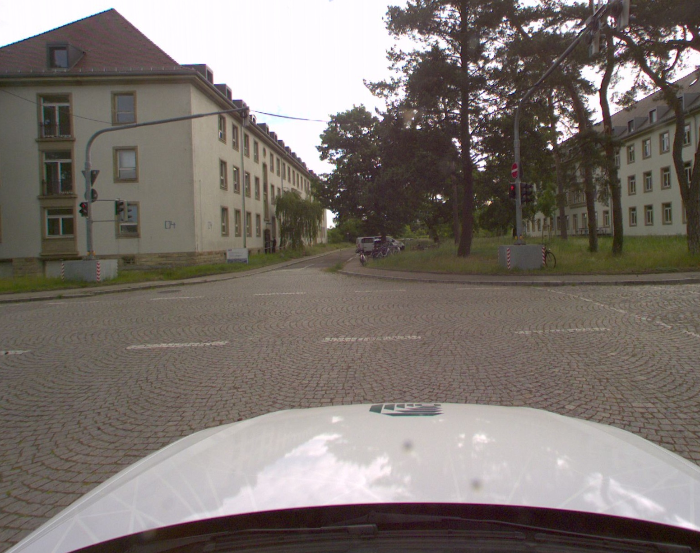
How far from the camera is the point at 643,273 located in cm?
1399

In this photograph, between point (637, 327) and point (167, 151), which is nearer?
point (637, 327)

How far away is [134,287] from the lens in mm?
18537

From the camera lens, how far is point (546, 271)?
15.3 metres

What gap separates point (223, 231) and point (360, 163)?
1175cm

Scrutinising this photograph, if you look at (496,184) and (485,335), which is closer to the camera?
(485,335)

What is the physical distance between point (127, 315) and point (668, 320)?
10.8 metres

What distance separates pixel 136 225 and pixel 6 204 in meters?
7.84

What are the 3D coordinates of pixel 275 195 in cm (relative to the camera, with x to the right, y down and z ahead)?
(-808, -887, 4913)

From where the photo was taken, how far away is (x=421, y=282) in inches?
633

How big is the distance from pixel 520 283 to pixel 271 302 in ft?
26.1

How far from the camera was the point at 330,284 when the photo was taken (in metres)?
16.0

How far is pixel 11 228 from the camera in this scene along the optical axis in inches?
1157

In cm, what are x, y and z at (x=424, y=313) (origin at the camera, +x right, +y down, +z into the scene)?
(149, 72, 865)

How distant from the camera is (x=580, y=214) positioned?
58.4 m

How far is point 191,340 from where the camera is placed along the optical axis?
7373 millimetres

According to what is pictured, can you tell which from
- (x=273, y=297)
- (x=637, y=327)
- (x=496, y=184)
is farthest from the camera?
(x=496, y=184)

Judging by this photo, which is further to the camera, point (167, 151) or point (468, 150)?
point (167, 151)

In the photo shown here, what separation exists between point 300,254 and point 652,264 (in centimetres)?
3236

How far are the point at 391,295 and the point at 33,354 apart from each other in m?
7.26

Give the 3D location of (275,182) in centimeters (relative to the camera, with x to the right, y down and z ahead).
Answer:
(-813, -1040, 4909)

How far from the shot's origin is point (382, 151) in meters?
22.2

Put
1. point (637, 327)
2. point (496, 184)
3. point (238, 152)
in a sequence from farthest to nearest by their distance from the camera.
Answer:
point (238, 152) → point (496, 184) → point (637, 327)
